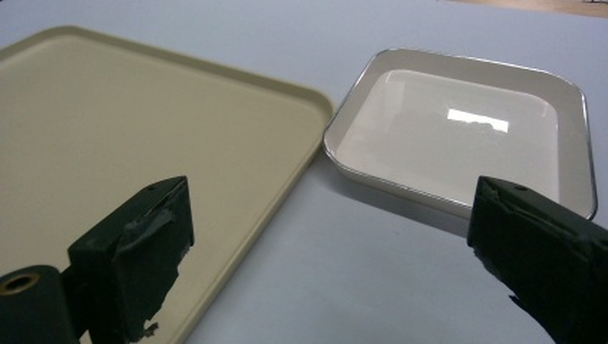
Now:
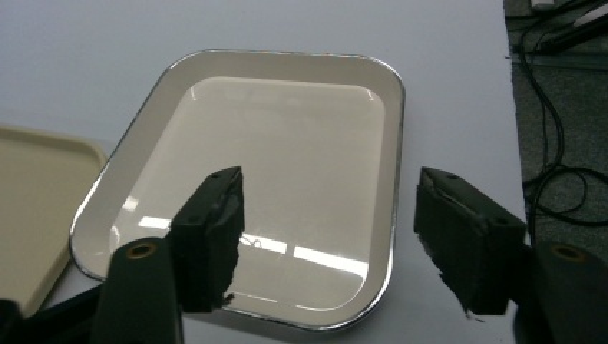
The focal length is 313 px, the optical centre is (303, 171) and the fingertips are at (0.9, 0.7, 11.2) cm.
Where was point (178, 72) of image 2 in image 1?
[380, 61]
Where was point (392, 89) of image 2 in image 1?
[572, 103]
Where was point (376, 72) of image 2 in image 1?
[558, 87]
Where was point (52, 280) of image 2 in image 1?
[299, 174]
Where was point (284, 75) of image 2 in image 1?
[467, 77]
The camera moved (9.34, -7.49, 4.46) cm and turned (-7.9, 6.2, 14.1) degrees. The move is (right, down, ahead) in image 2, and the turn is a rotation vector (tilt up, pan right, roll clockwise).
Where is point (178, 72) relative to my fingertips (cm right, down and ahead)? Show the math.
In image 1: (380, 61)
Lens distortion: small
Without the rotation = (380, 61) rotated by (7.9, -6.2, -14.1) degrees = (313, 0)
Disparity in x = 313 - 178 = 135 px
Pixels from centre = 313 - 303 = 10 px
Depth = (focal length * move right - pixels from centre * move ahead) / disparity = (313 * 9.34 - 10 * 4.46) / 135 = (2923.42 - 44.6) / 135 = 2878.82 / 135 = 21.3 cm
Right of the camera = (x - centre x) * depth / focal length = (178 - 303) * 21.3 / 313 = -8.5 cm
Down from the camera = (y - centre y) * depth / focal length = (72 - 171) * 21.3 / 313 = -6.7 cm
Offset = (right, down, depth) - fingertips = (-8.5, -6.7, 21.3) - (0.9, 0.7, 11.2) = (-9.4, -7.4, 10.1) cm
Between the fingers? no
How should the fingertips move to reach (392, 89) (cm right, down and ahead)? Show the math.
In image 1: (572, 103)
Lens distortion: small
Without the rotation = (572, 103) rotated by (7.9, -6.2, -14.1) degrees = (502, 5)
Disparity in x = 502 - 392 = 110 px
Pixels from centre = 502 - 303 = 199 px
Depth = (focal length * move right - pixels from centre * move ahead) / disparity = (313 * 9.34 - 199 * 4.46) / 110 = (2923.42 - 887.54) / 110 = 2035.88 / 110 = 18.5 cm
Right of the camera = (x - centre x) * depth / focal length = (392 - 303) * 18.5 / 313 = 5.3 cm
Down from the camera = (y - centre y) * depth / focal length = (89 - 171) * 18.5 / 313 = -4.8 cm
Offset = (right, down, depth) - fingertips = (5.3, -4.8, 18.5) - (0.9, 0.7, 11.2) = (4.4, -5.5, 7.3) cm
Between the fingers? no
